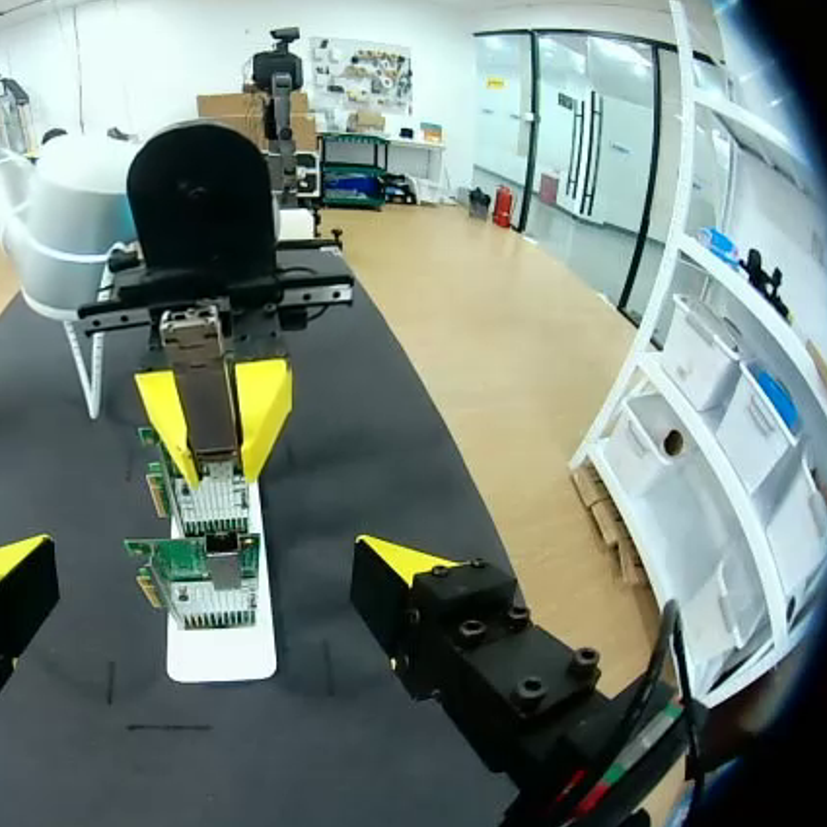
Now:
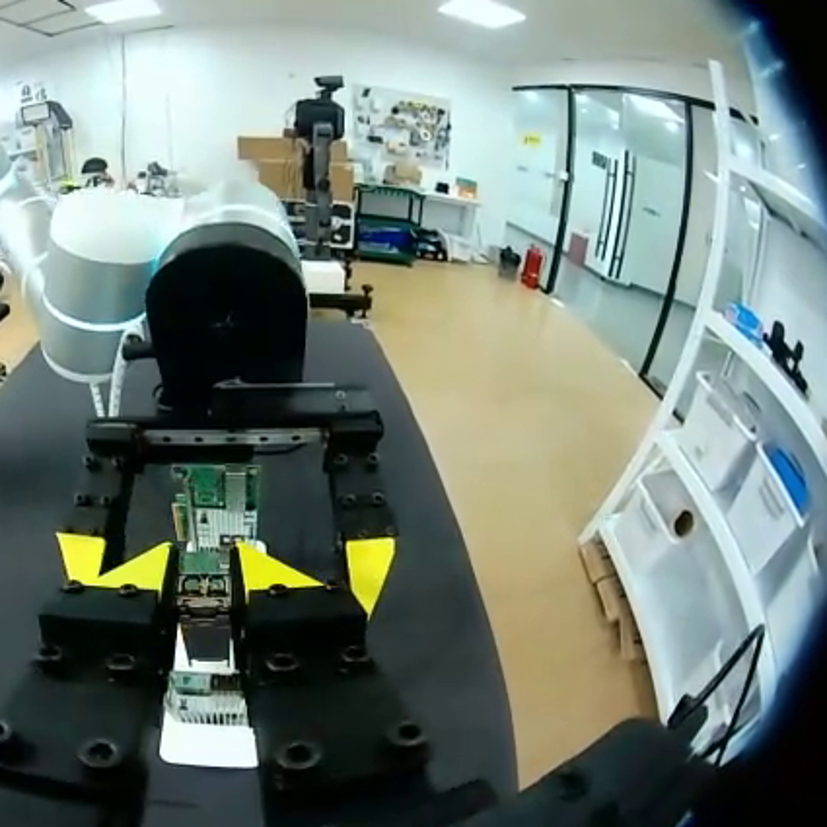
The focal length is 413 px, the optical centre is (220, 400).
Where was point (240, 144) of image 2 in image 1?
[199, 103]
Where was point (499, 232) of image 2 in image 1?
[467, 174]
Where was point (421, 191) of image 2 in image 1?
[385, 137]
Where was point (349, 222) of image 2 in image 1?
[314, 171]
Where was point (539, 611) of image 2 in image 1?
[538, 535]
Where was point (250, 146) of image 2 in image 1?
[209, 104]
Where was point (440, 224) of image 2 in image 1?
[407, 169]
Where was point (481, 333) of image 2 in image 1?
[455, 270]
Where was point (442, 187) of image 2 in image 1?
[407, 132]
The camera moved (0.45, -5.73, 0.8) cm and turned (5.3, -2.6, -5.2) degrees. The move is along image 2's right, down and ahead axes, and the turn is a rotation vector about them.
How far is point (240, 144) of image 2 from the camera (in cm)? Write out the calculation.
Match in image 1: (199, 103)
Lens distortion: too large to triangulate
Estimated depth ≈ 319.9 cm
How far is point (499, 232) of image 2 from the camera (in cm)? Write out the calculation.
Match in image 1: (467, 174)
Lens distortion: too large to triangulate
Estimated depth ≈ 351.3 cm
